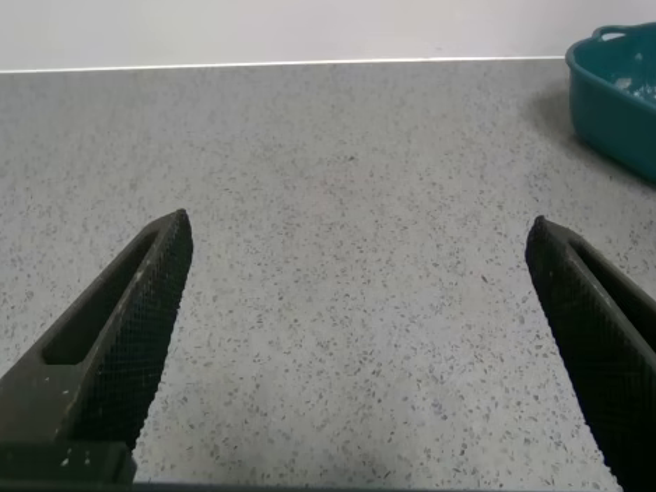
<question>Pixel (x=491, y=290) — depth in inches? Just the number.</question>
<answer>13.1</answer>
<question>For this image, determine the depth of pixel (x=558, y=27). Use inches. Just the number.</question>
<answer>23.1</answer>
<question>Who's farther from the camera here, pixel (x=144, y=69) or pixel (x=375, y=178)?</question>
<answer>pixel (x=144, y=69)</answer>
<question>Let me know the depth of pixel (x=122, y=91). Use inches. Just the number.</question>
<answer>21.9</answer>
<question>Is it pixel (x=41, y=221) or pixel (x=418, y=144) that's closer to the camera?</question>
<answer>pixel (x=41, y=221)</answer>
